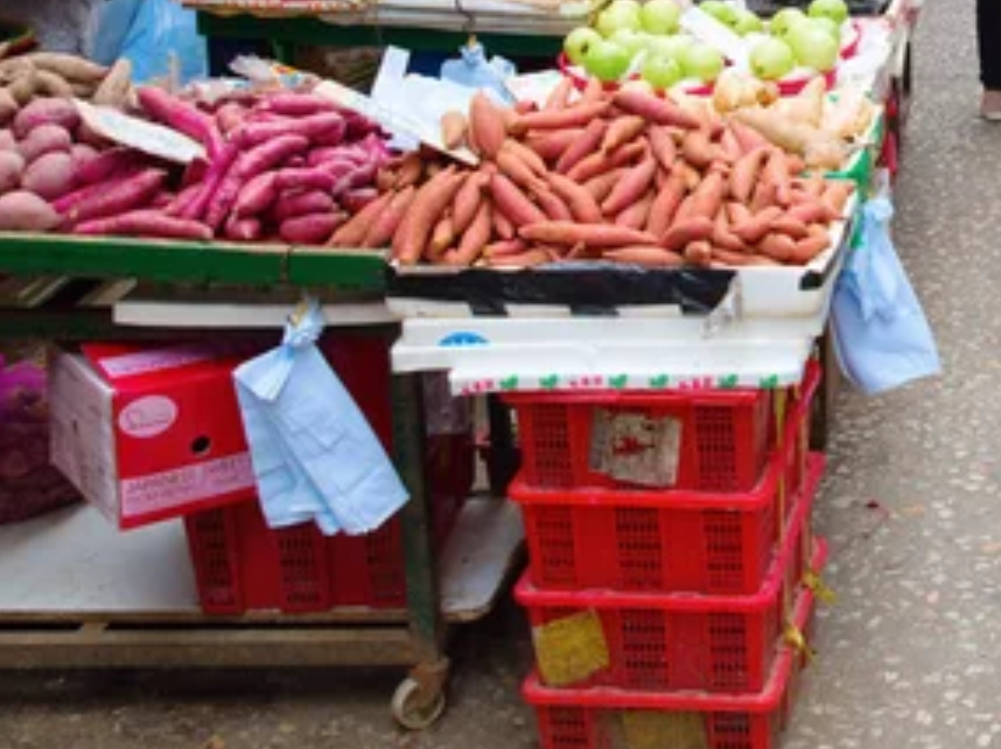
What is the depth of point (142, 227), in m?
3.699
